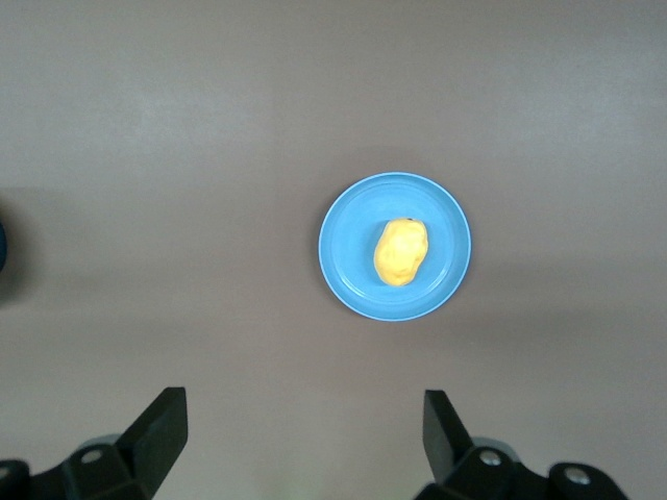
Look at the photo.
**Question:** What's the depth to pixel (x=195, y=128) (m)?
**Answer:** 0.528 metres

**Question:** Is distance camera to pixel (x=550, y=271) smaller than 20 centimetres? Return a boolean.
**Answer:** False

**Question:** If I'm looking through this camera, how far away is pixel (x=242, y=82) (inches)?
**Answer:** 20.3 inches

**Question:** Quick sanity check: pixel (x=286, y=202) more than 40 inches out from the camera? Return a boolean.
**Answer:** False

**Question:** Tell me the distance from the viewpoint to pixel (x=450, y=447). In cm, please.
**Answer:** 11.4 centimetres

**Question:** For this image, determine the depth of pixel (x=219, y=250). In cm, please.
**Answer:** 55.6 centimetres

